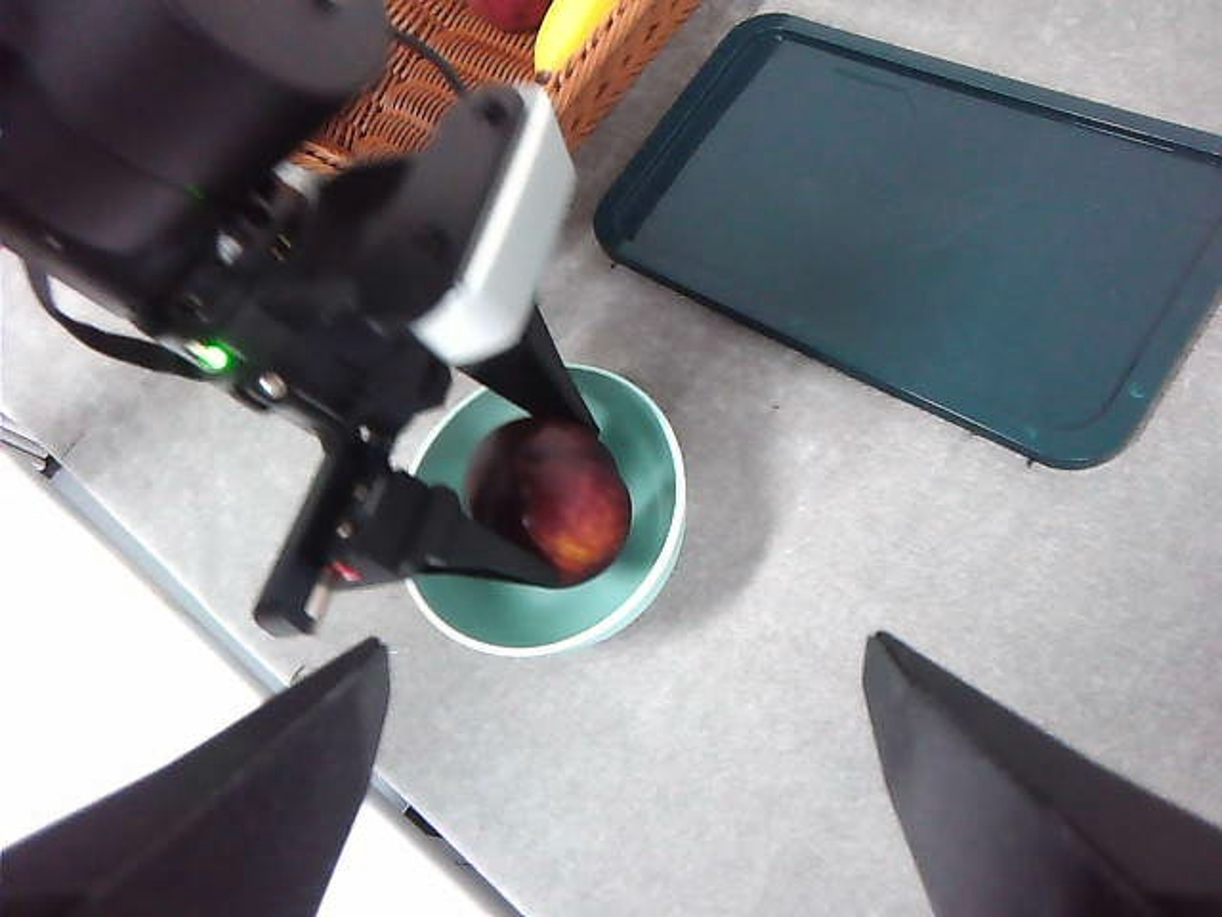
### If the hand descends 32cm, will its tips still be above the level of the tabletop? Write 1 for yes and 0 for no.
0

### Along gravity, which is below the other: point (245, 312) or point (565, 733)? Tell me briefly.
Point (565, 733) is lower.

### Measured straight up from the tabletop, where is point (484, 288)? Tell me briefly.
It's 19.9cm up.

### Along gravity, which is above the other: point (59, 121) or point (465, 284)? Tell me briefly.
Point (59, 121) is higher.

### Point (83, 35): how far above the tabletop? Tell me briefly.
It's 26.7cm up.

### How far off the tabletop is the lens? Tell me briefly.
It's 34.5cm up.

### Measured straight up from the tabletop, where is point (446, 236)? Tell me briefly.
It's 20.5cm up.

